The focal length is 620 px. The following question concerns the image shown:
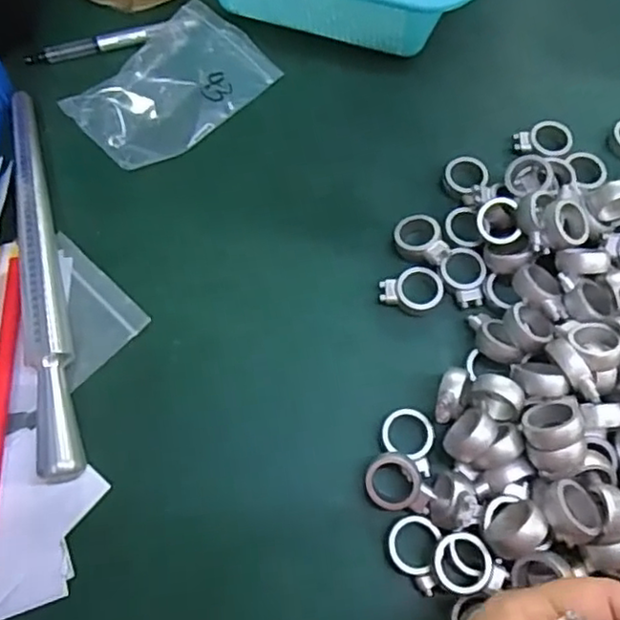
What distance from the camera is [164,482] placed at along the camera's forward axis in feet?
1.036

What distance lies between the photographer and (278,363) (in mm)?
338

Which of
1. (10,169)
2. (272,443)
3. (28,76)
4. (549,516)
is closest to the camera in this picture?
(549,516)

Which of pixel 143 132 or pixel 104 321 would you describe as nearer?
pixel 104 321

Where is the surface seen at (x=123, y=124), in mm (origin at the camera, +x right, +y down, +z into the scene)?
(-113, -113, 379)

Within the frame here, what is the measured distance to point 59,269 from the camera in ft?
1.141

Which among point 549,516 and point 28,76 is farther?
point 28,76

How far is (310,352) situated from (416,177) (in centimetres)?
12.7

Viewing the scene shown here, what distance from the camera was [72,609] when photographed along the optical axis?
0.969 ft

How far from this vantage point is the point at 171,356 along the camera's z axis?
13.32 inches

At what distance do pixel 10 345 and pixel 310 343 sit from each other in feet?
0.525

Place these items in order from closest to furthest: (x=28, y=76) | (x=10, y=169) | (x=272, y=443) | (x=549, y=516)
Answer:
(x=549, y=516) < (x=272, y=443) < (x=10, y=169) < (x=28, y=76)

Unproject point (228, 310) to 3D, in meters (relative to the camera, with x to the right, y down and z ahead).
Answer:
(-0.045, 0.000, 0.346)

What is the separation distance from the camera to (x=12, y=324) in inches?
13.22

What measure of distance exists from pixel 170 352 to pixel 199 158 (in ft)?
0.399

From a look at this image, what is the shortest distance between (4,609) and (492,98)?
15.31 inches

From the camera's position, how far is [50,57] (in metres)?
0.403

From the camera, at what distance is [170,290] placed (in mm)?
349

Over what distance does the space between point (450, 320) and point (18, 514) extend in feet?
0.783

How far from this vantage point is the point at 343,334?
34.4 centimetres

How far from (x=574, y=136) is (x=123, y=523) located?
34.0cm

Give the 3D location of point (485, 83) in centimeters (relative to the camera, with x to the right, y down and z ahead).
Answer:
(11.4, -14.7, 40.0)

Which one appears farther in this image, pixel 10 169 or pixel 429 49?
pixel 429 49
